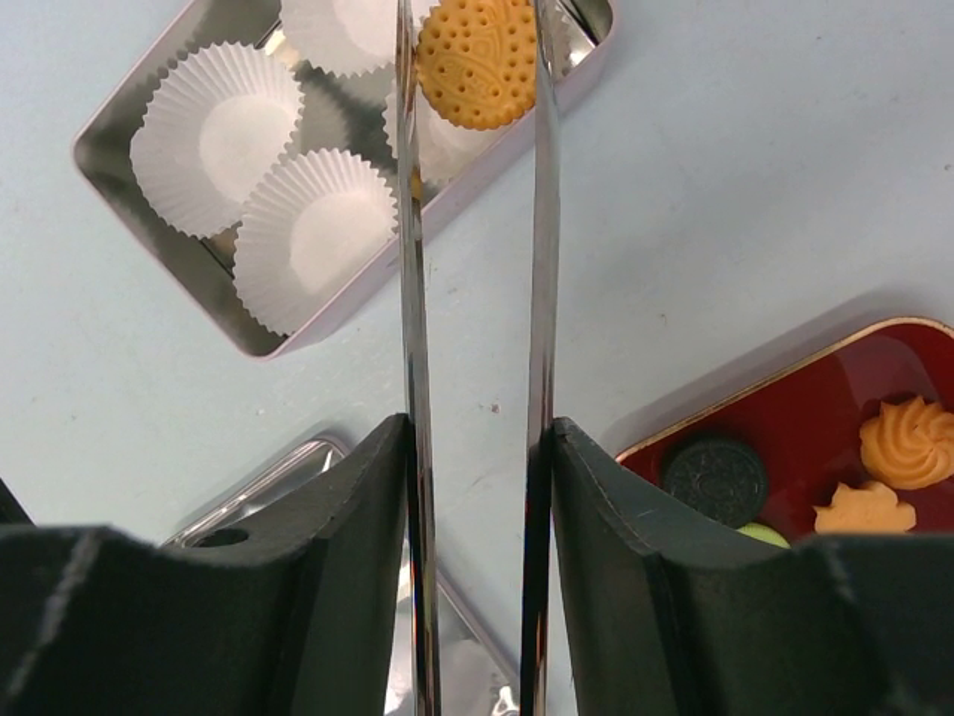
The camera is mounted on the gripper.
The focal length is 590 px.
Q: The round dotted orange cookie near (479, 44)'s position minus the fingertip position, in camera axes x forward, y left, z up, units of inches: what is it?
A: [1.9, 0.0, 4.9]
